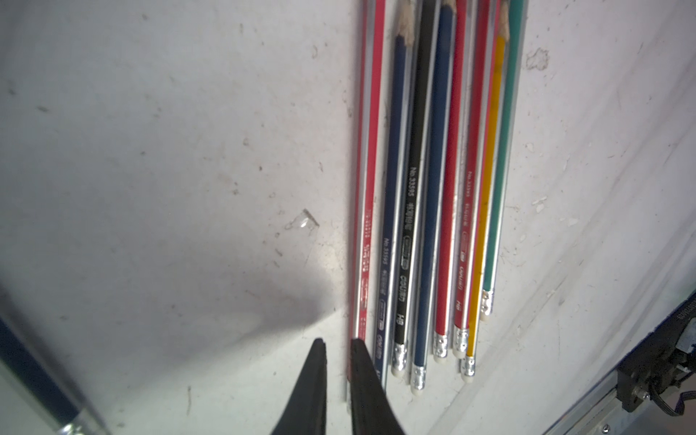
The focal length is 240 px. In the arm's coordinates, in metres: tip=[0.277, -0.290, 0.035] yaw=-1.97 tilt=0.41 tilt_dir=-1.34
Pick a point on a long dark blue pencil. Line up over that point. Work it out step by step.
Long dark blue pencil: pixel (426, 302)
Going straight down, the gripper lands at: (342, 352)
Gap right in the image ≈ 0.049 m
Gap up in the image ≈ 0.003 m
Image right, in the arm's axes = (cos(yaw), sin(yaw)) = (cos(-1.97), sin(-1.97)) = (-0.389, -0.921)
Image up, in the arm's axes = (-sin(yaw), cos(yaw)) = (0.921, -0.389)
Move = gap right * image right + gap up * image up = 0.049 * (-0.389, -0.921) + 0.003 * (0.921, -0.389) = (-0.016, -0.046) m
Target = tip + move = (0.277, -0.290) + (-0.016, -0.046) = (0.261, -0.336) m
Distance to move = sqrt((-0.016)^2 + (-0.046)^2) = 0.049 m
Lined up already (within 0.02 m)? 0.049 >= 0.02, so no
